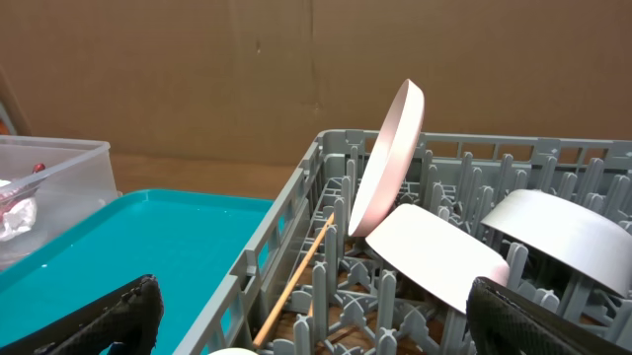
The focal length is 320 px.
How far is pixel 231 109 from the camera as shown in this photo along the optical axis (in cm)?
64.1

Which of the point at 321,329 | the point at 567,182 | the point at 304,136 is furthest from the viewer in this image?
the point at 304,136

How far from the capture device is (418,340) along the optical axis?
0.279 meters

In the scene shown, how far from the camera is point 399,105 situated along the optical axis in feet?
1.290

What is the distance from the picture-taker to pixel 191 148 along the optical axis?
0.705m

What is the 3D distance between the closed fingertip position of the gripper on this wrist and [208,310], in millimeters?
134

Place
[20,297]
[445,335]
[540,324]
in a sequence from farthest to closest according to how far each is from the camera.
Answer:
[20,297] > [445,335] > [540,324]

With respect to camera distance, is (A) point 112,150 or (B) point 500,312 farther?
(A) point 112,150

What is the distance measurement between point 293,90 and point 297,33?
9.8 centimetres

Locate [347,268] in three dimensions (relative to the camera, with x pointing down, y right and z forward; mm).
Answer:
(104, 38, 360)

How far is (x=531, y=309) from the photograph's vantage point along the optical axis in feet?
0.234

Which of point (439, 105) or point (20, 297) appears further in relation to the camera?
point (439, 105)

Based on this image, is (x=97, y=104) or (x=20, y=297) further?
(x=97, y=104)

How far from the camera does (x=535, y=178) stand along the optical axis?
0.466 meters

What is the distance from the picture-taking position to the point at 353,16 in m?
0.518

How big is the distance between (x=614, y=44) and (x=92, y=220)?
31.26 inches

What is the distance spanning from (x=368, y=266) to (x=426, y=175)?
0.199 m

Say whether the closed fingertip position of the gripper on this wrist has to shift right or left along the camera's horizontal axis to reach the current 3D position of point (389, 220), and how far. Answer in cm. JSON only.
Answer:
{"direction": "right", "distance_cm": 6.6}

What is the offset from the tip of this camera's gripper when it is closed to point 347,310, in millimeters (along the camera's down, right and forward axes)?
(86, 31, 194)

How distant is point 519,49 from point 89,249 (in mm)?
679

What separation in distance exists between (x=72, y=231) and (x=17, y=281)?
8.5 centimetres

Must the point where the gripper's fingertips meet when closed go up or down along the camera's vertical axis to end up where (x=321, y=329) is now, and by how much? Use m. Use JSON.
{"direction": "down", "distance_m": 0.096}

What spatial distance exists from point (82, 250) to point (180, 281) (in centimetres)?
16.6

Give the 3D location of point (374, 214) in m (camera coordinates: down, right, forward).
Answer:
(0.036, 0.057, 0.298)

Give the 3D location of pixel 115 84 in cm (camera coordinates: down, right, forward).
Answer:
(-19.9, -42.7, 68.5)

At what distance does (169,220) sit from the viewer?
47.8cm

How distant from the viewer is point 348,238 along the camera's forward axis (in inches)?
16.06
